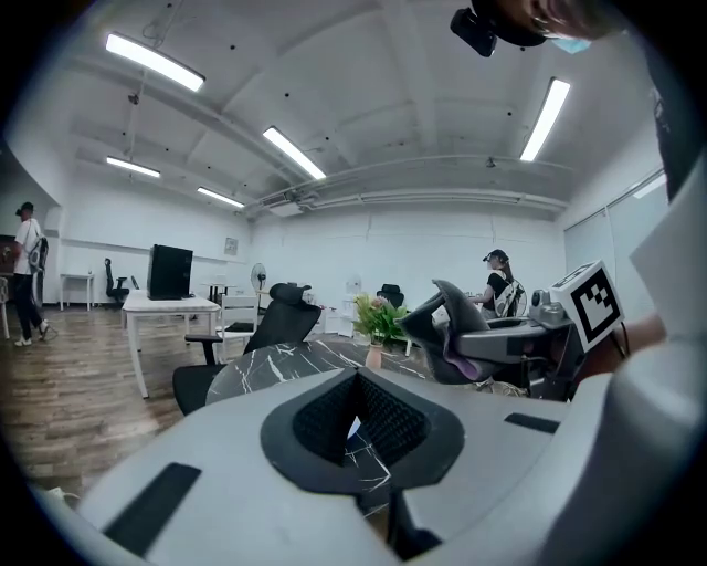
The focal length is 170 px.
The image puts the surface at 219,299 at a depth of 3.7 metres.
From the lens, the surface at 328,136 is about 2.3 metres away.
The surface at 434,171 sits 2.7 metres from the camera.
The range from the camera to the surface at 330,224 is 3.8 metres.
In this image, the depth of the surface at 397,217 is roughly 3.2 metres.
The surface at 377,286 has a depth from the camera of 3.2 metres.
